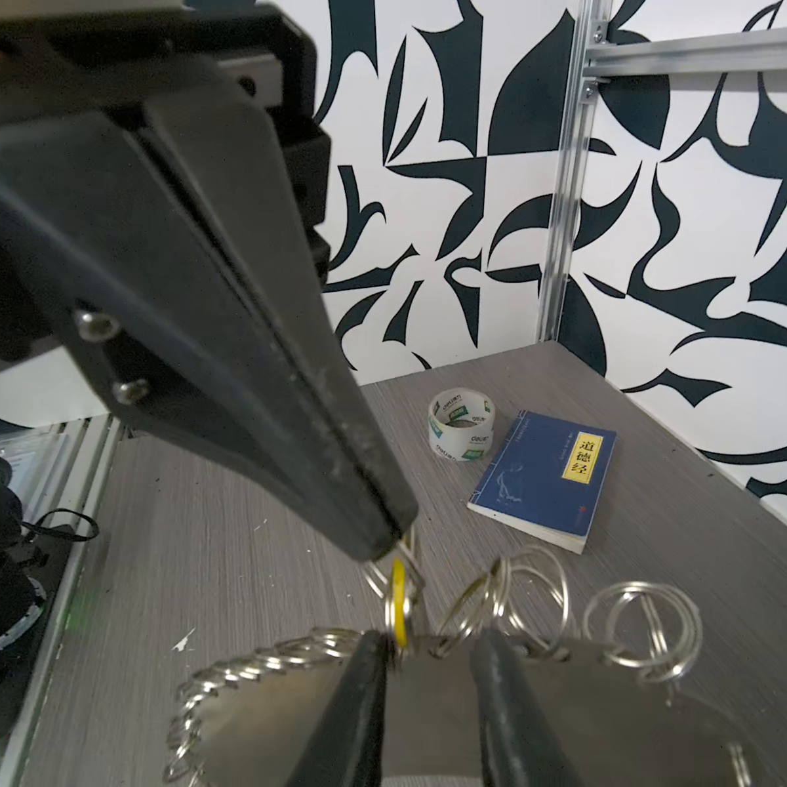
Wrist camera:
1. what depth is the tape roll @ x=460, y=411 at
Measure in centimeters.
61.5
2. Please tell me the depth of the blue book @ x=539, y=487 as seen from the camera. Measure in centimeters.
50.6
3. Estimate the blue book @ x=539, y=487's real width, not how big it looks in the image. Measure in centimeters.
12.8
